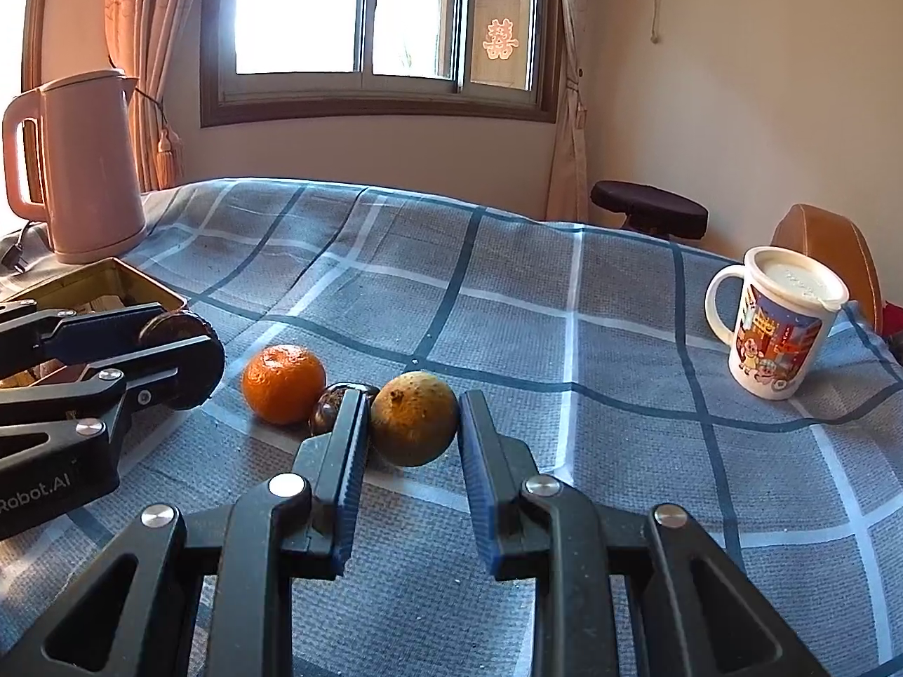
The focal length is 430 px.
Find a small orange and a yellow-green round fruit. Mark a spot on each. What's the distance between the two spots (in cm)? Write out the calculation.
Small orange: at (285, 379), depth: about 21.4 cm
Yellow-green round fruit: at (413, 417), depth: about 10.8 cm
Offset across the image: about 6.7 cm
Depth offset = 21.4 - 10.8 = 10.6 cm
Distance = sqrt(offset across the image^2 + depth offset^2) = sqrt(6.7^2 + 10.6^2) = 12.5 cm
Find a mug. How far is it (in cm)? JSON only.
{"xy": [768, 357], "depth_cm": 23.3}
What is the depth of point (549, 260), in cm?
37.9
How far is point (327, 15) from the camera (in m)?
1.276
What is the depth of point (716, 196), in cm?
182.8
